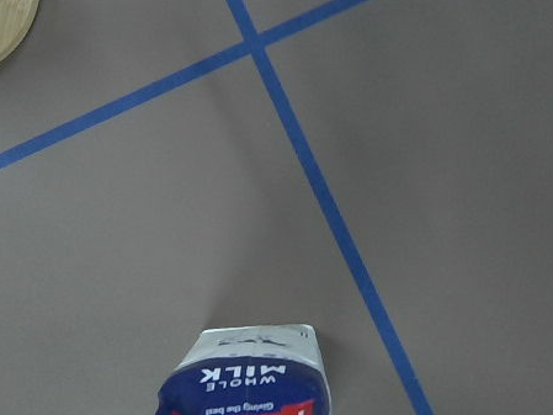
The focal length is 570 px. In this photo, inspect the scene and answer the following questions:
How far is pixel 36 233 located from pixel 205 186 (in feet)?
0.392

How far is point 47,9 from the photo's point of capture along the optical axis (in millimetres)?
385

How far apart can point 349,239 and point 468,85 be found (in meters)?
0.125

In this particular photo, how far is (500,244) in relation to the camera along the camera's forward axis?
37.5 cm

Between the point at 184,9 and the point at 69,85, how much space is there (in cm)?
9.4

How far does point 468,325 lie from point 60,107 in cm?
30.4

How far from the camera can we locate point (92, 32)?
384mm

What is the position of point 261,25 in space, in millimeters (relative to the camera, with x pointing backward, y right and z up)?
(-383, -10, 121)

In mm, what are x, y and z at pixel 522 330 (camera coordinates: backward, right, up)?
(-373, 155, -78)

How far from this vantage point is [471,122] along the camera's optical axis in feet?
1.243

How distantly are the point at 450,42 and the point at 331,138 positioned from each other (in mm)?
98

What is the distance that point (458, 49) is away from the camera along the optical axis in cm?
38.1

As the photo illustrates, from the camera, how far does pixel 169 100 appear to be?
381 mm

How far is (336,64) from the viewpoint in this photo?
381 mm

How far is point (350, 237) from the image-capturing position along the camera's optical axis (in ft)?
1.235

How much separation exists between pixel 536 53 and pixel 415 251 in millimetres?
149

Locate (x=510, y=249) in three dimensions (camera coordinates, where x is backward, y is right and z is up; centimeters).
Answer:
(-37.5, 14.8, -2.7)

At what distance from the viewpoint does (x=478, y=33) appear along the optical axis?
38.1 cm
